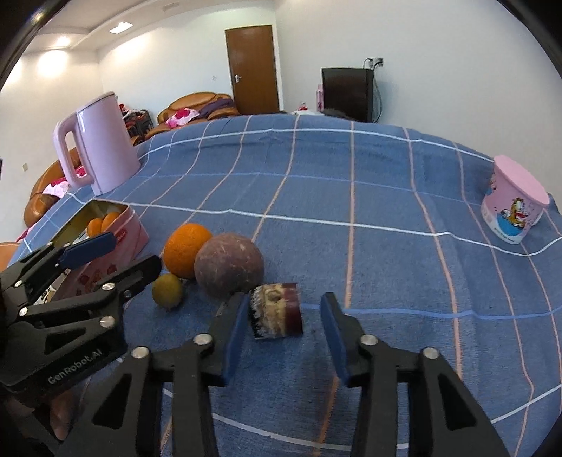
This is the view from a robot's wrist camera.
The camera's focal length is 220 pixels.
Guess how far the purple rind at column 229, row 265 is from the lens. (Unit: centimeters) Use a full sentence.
From the viewpoint of this photo, the purple rind at column 229, row 265 is 12.4cm away.

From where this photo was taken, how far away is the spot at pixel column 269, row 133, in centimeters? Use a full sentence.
From the lens, the spot at pixel column 269, row 133 is about 31.1cm away.

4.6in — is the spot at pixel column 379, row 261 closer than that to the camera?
no

